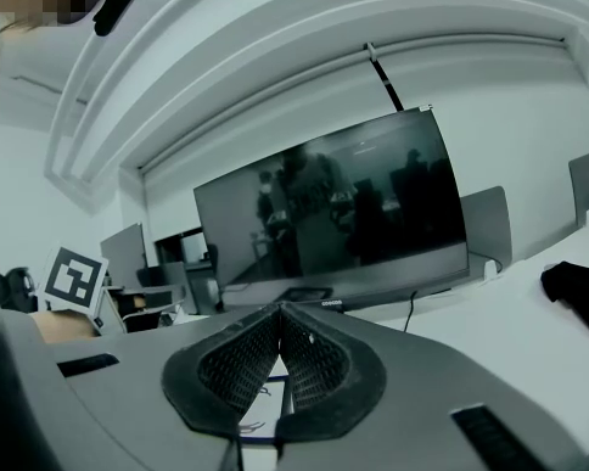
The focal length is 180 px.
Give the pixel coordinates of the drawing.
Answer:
[253,427]

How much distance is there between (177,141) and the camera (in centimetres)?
92.8

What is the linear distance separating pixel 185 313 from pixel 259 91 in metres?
1.118

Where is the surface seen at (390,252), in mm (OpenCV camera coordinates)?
(189, 36, 347)

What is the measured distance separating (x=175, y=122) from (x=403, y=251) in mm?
1177

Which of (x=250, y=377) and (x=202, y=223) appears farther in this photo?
(x=202, y=223)

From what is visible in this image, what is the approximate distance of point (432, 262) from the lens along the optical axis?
12.81 inches

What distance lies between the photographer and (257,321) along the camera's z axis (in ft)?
0.288

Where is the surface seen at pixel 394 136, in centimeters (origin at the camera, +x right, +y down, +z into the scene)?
(19.8, -18.5, 30.4)

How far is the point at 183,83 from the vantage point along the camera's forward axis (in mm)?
684

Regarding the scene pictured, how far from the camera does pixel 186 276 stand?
68.4 centimetres

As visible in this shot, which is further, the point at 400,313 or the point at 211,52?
the point at 211,52

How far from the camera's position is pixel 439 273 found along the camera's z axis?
12.76 inches

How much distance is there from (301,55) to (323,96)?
217mm

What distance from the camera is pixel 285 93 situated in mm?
741

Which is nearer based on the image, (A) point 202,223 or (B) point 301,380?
(B) point 301,380

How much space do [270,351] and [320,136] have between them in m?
0.371

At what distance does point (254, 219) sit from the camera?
16.35 inches
